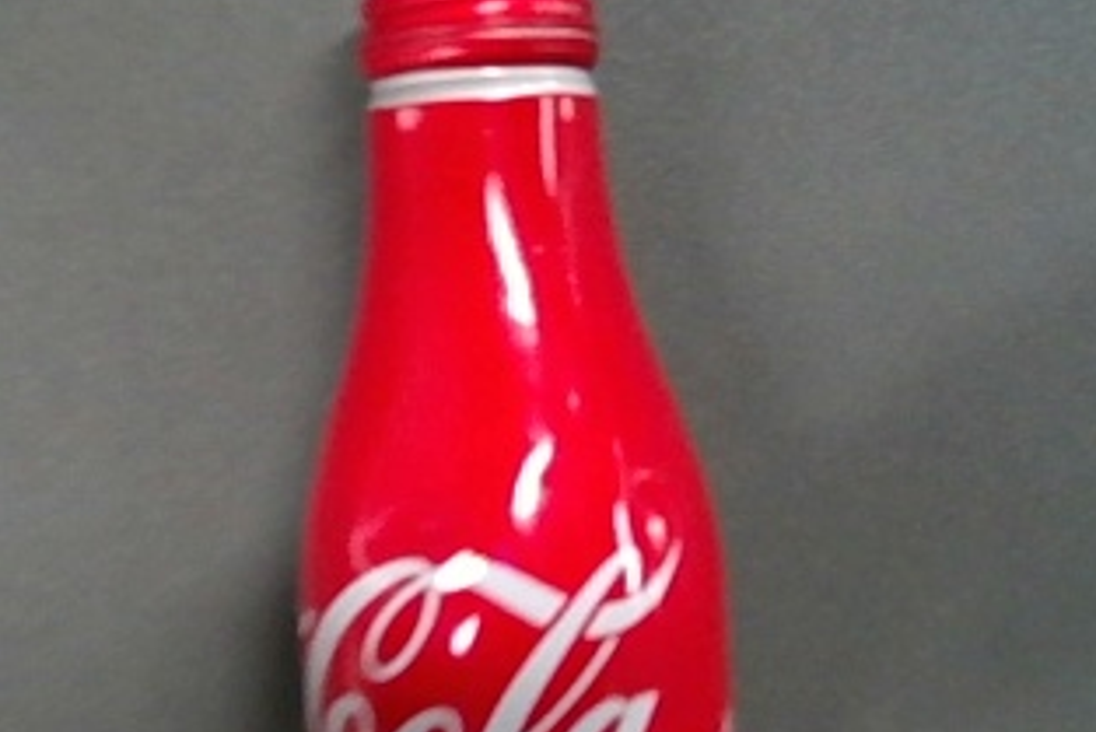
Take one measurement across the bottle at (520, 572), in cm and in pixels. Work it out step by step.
Physical size ≈ 4.6 cm
Endpoints: (304, 580), (720, 565)
Size in the image = sqrt((720 - 304)^2 + (580 - 565)^2) = 416 px
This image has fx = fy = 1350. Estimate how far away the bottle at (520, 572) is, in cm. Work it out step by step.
Distance from the camera = focal length * physical size / size in the image = 1350 * 4.6 / 416 = 14.9 cm
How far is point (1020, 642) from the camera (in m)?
0.192
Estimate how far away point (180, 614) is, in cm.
18.7
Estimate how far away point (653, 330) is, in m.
0.186
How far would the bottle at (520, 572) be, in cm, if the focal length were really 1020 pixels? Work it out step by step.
Distance from the camera = focal length * physical size / size in the image = 1020 * 4.6 / 416 = 11.3 cm
